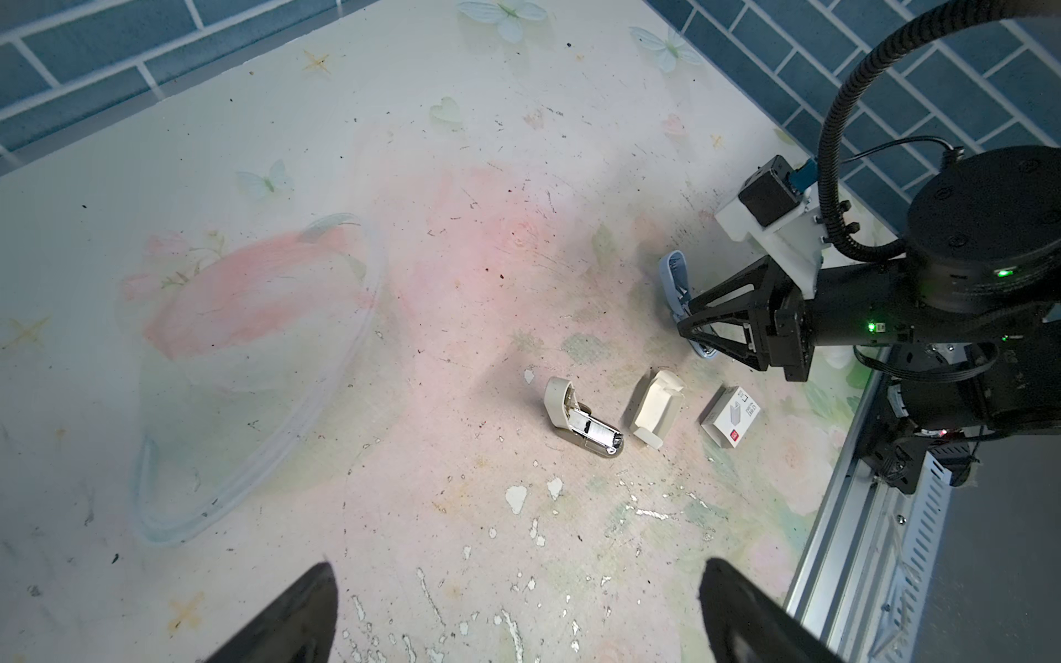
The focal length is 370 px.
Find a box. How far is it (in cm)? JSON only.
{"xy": [727, 422], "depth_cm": 36.2}
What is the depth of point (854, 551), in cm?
37.5
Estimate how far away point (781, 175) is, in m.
0.250
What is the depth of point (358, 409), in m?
0.302
